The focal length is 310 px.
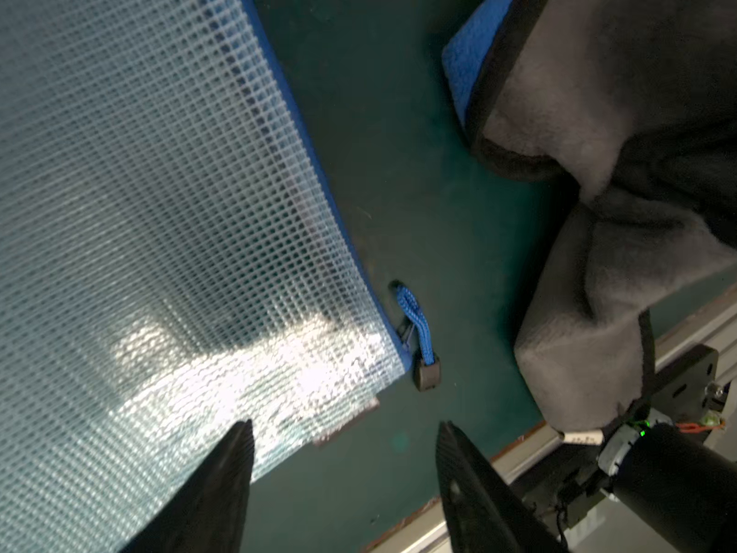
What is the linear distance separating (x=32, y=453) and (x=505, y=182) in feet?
0.676

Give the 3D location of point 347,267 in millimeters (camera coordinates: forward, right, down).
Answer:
(124, -9, -4)

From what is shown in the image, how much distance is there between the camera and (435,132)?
4.87 inches

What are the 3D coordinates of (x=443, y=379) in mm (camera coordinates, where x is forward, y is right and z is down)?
(166, 39, 51)

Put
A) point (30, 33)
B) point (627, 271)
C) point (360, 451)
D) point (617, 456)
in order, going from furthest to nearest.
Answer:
point (617, 456)
point (360, 451)
point (627, 271)
point (30, 33)

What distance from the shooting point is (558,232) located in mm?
164

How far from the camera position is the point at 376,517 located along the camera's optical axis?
17.8cm

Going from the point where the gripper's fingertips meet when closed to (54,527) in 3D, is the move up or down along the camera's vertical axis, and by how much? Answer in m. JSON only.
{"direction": "down", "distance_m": 0.039}

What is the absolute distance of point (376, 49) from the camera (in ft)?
0.354

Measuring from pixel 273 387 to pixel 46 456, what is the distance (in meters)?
0.079

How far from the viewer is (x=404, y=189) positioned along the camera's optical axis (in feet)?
0.413

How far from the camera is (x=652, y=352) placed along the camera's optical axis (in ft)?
0.715

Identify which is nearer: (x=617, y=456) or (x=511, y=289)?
(x=511, y=289)

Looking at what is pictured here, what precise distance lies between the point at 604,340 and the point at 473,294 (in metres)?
0.081

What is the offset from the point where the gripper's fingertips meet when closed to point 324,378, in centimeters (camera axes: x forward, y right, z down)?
(3.9, -1.4, -0.7)

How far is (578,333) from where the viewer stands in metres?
0.151

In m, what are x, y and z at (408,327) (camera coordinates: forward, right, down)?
(0.146, 0.018, 0.022)

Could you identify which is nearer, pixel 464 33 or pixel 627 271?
pixel 464 33

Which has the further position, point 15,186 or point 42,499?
point 42,499

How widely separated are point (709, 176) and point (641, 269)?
0.118 feet

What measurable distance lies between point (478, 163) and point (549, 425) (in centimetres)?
17.5

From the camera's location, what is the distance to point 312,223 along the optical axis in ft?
0.373

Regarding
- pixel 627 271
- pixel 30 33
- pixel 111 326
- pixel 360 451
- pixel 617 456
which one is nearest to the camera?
pixel 30 33

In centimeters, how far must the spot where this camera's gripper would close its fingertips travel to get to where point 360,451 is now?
7.2

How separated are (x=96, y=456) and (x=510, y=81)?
19.7 centimetres

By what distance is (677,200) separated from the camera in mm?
122

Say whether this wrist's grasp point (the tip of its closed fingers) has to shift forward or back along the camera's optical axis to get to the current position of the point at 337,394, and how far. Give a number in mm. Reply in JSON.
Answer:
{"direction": "forward", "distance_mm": 44}
